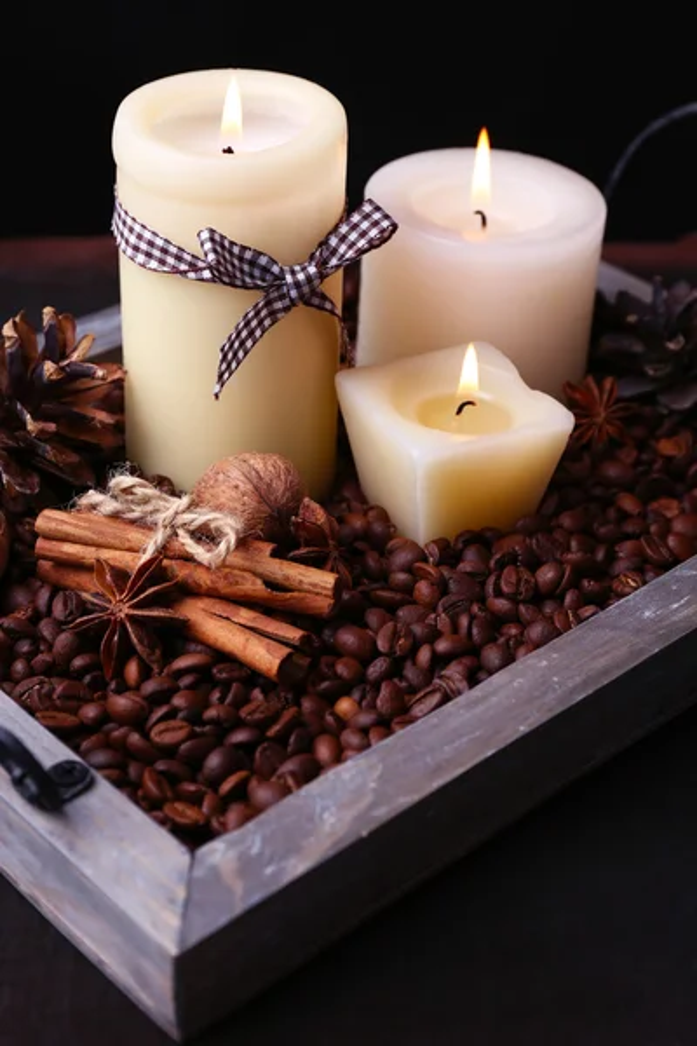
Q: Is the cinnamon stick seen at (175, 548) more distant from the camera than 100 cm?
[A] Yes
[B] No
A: [B]
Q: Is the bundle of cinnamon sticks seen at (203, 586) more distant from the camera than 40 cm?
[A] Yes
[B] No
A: [A]
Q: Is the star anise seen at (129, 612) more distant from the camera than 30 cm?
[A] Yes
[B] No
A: [A]
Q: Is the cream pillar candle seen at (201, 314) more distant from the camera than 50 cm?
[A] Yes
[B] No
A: [A]
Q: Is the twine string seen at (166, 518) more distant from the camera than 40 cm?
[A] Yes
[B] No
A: [A]
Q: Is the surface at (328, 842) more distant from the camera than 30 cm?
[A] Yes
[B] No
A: [A]
